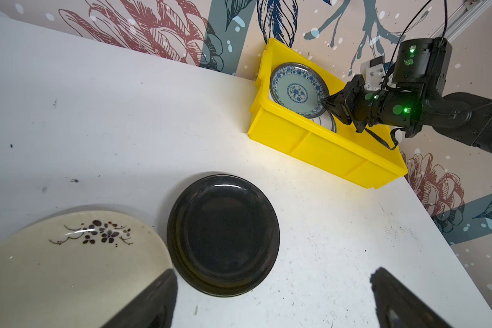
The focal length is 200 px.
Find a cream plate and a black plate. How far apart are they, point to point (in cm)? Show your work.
Cream plate: pixel (69, 267), depth ≈ 18.8 cm
Black plate: pixel (223, 235), depth ≈ 27.1 cm
Difference across the image ≈ 12.4 cm
Depth difference = 27.1 − 18.8 = 8.3 cm
Straight-line distance = √(difference across the image² + depth difference²) = √(12.4² + 8.3²) = 14.9 cm
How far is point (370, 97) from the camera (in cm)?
37.1
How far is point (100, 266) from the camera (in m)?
0.199
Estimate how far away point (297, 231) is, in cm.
33.5
